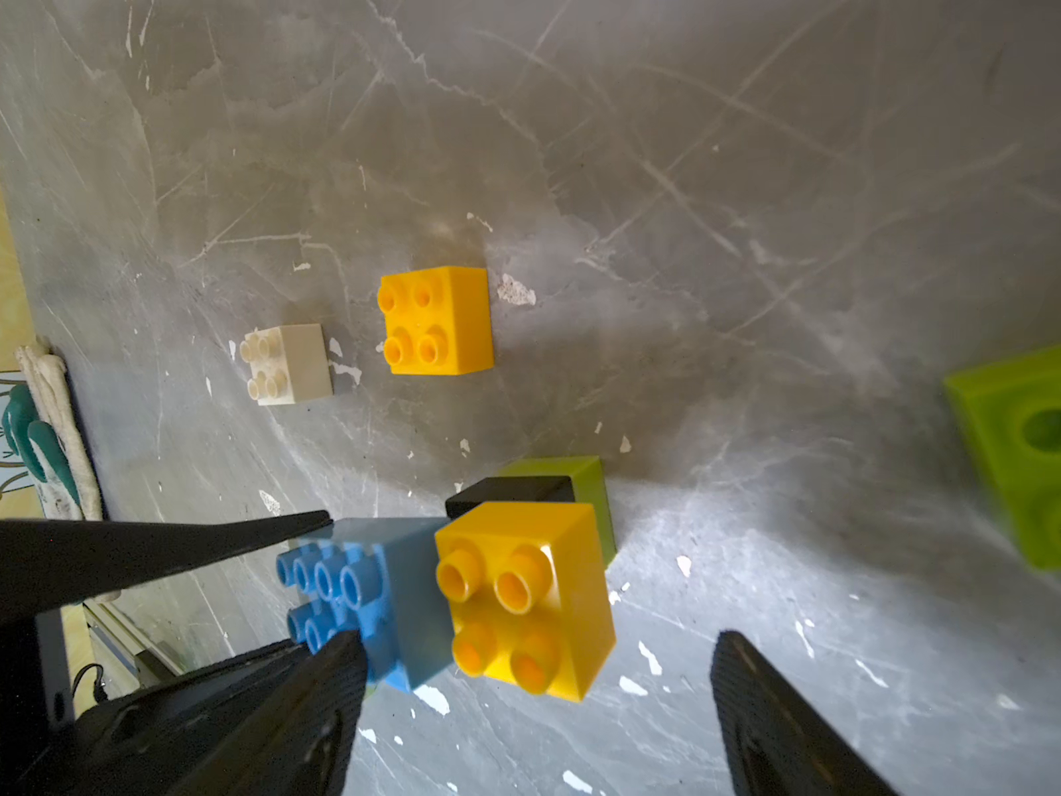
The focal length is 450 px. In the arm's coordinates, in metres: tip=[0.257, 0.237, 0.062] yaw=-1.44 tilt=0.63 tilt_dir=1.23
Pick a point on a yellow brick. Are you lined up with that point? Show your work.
Yellow brick: at (521, 582)
Spot straight below the gripper: (533, 655)
Offset right in the picture ~ -0.001 m
Offset up in the picture ~ 0.017 m
Picture right, in the arm's axes = (cos(yaw), sin(yaw)) = (cos(-1.44), sin(-1.44)) = (0.130, -0.991)
Picture up, in the arm's axes = (-sin(yaw), cos(yaw)) = (0.991, 0.130)
Move = offset right * picture right + offset up * picture up = -0.001 * (0.130, -0.991) + 0.017 * (0.991, 0.130) = (0.017, 0.003) m
New position = tip + move = (0.257, 0.237) + (0.017, 0.003) = (0.274, 0.240) m
Length of the move = sqrt(0.017**2 + 0.003**2) = 0.017 m
Lined up (within 0.02 m)? 0.017 < 0.02, so yes
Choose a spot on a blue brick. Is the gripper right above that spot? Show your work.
Blue brick: at (366, 573)
Spot straight below the gripper: (533, 655)
Offset right in the picture ~ -0.035 m
Offset up in the picture ~ 0.014 m
Picture right, in the arm's axes = (cos(yaw), sin(yaw)) = (cos(-1.44), sin(-1.44)) = (0.130, -0.991)
Picture up, in the arm's axes = (-sin(yaw), cos(yaw)) = (0.991, 0.130)
Move = offset right * picture right + offset up * picture up = -0.035 * (0.130, -0.991) + 0.014 * (0.991, 0.130) = (0.009, 0.037) m
New position = tip + move = (0.257, 0.237) + (0.009, 0.037) = (0.266, 0.274) m
Length of the move = sqrt(0.009**2 + 0.037**2) = 0.038 m
Lined up (within 0.02 m)? 0.038 >= 0.02, so no
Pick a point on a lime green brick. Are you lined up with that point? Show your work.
Lime green brick: at (1052, 410)
Spot straight below the gripper: (533, 655)
Offset right in the picture ~ 0.078 m
Offset up in the picture ~ 0.052 m
Picture right, in the arm's axes = (cos(yaw), sin(yaw)) = (cos(-1.44), sin(-1.44)) = (0.130, -0.991)
Picture up, in the arm's axes = (-sin(yaw), cos(yaw)) = (0.991, 0.130)
Move = offset right * picture right + offset up * picture up = 0.078 * (0.130, -0.991) + 0.052 * (0.991, 0.130) = (0.062, -0.071) m
New position = tip + move = (0.257, 0.237) + (0.062, -0.071) = (0.319, 0.166) m
Length of the move = sqrt(0.062**2 + (-0.071)**2) = 0.094 m
Lined up (within 0.02 m)? 0.094 >= 0.02, so no
